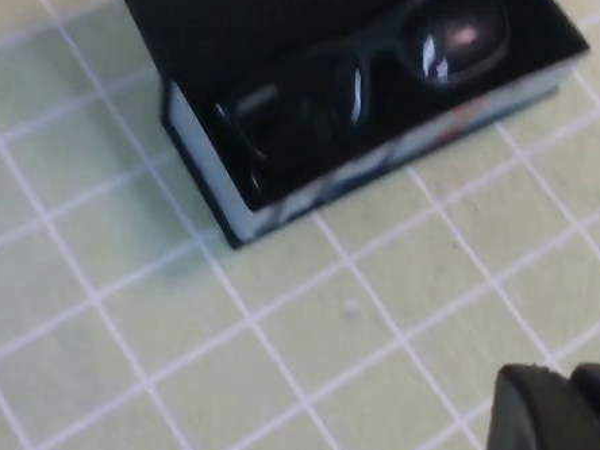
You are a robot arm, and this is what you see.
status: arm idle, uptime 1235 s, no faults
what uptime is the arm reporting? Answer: 1235 s
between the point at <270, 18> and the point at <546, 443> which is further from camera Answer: point at <270, 18>
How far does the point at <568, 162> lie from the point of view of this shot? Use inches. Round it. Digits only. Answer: 15
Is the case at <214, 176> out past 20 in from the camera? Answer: no
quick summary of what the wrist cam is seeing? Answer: A pair of dark sunglasses in an open black box on a pale greenish surface with a light grid pattern, with part of a dark gripper at the lower right.
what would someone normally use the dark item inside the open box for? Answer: shielding eyes from the sun
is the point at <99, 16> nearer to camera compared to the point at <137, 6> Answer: no
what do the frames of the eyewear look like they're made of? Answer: dark glossy plastic
